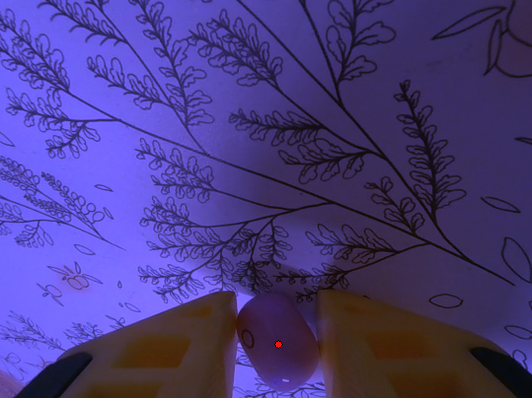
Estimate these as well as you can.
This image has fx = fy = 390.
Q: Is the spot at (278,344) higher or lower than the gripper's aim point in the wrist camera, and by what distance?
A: Down by 2 mm.
